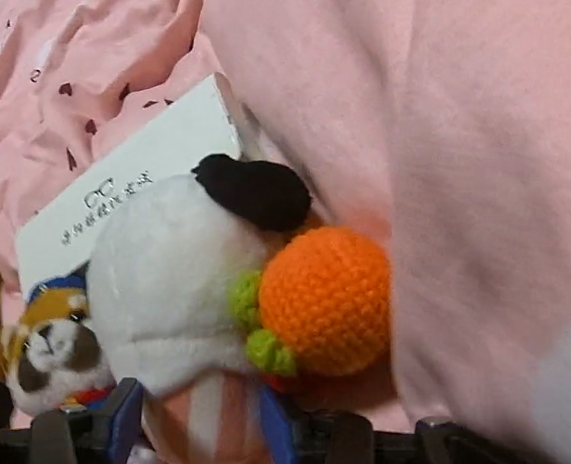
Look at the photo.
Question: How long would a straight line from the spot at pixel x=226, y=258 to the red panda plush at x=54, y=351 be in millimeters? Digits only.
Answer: 98

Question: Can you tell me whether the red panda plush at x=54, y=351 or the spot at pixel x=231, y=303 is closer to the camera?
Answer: spot at pixel x=231, y=303

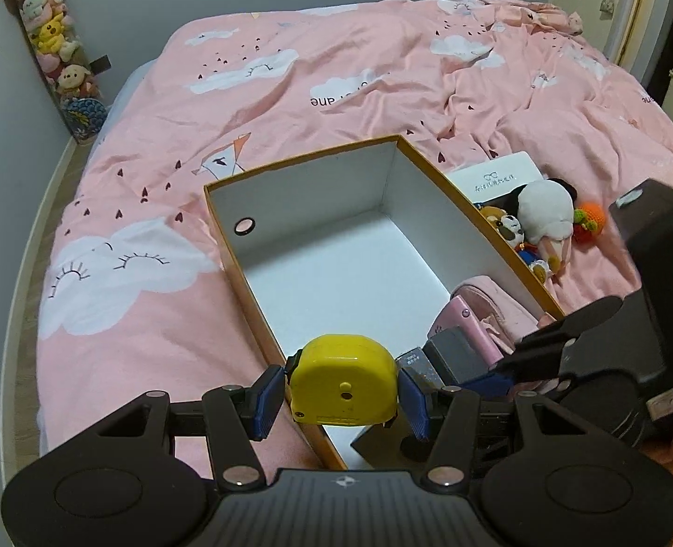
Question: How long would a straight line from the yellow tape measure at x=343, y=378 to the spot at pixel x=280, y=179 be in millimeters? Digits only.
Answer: 238

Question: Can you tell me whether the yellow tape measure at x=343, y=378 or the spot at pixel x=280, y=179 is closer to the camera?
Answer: yellow tape measure at x=343, y=378

